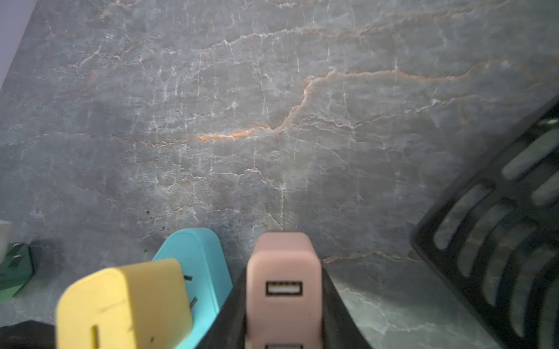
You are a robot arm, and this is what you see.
From the camera's view, if a tape measure were pulled out from the teal socket to reach the gripper, which way would it extend, right or left? -> right
In which direction, leftward or rightward from the camera, would a sideways sweep of the pink plug seen at (282, 290) bring it into contact with the teal socket? -> leftward
If a second camera were placed far out along the first camera's view direction, facing back at it, which object would it see as more distant, the pink plug seen at (282, 290) or the teal socket? -> the pink plug
Working left-to-right across the frame, which of the pink plug seen at (282, 290) and the yellow plug seen at (124, 308) gets handled last, the yellow plug seen at (124, 308) or the pink plug seen at (282, 290)? -> the pink plug
Which way should a virtual pan shift the view, left or right, so that the yellow plug seen at (124, 308) drifts toward the edge? -> right
Of the teal socket and the pink plug seen at (282, 290), is the teal socket the one that isn't nearer the camera? -> yes
